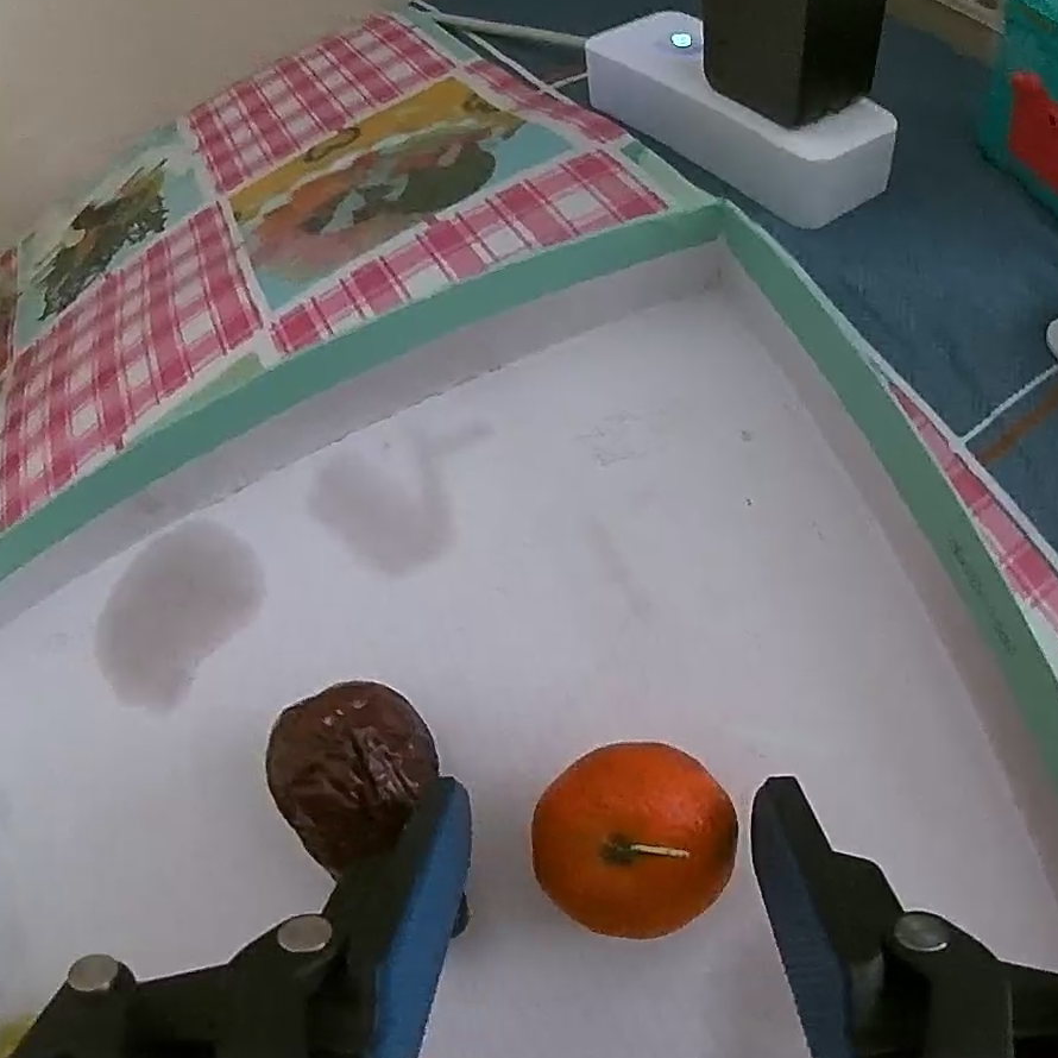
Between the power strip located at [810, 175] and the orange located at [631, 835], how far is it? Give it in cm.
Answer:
19.3
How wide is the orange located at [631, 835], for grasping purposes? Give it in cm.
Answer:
3.6
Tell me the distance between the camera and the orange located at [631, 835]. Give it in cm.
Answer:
11.7
